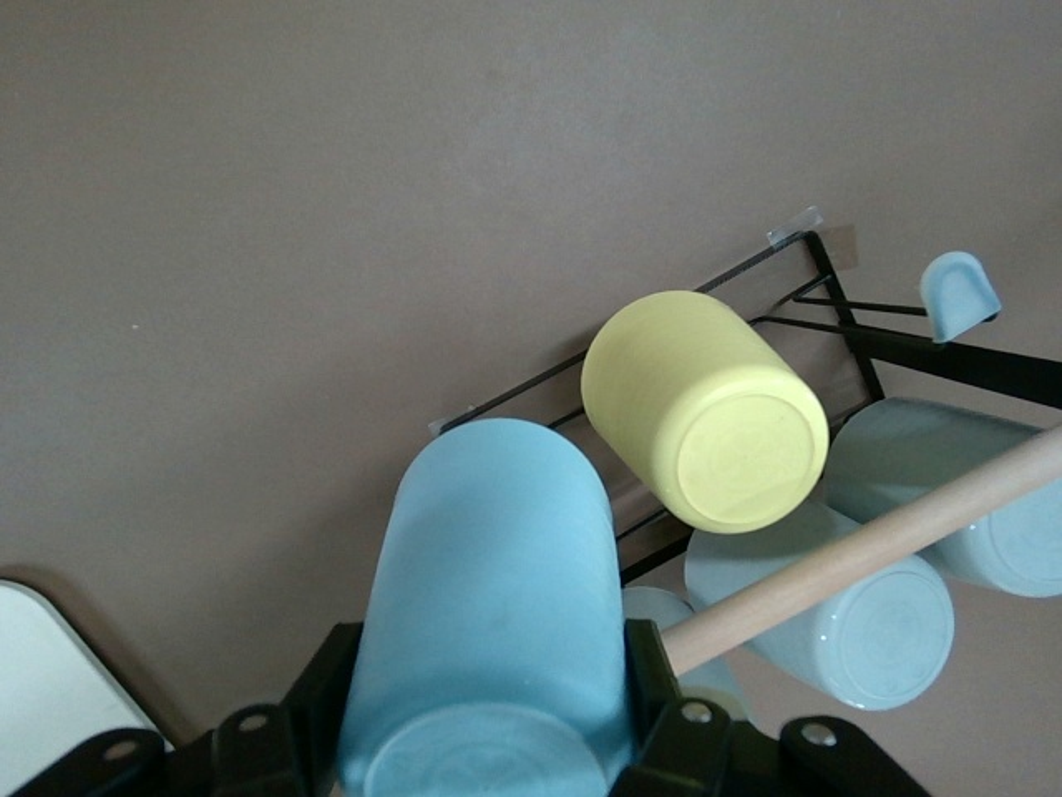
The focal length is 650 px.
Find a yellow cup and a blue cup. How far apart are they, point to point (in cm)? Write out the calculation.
Yellow cup: pixel (714, 422), depth ~ 19.5 cm
Blue cup: pixel (488, 688), depth ~ 10.9 cm
Gap across the image ~ 7.6 cm
Depth gap = 19.5 - 10.9 = 8.6 cm
Straight-line distance = sqrt(gap across the image**2 + depth gap**2) = sqrt(7.6**2 + 8.6**2) = 11.5 cm
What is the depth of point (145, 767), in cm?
10.3
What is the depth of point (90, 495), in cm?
34.3
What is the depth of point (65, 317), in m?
0.32
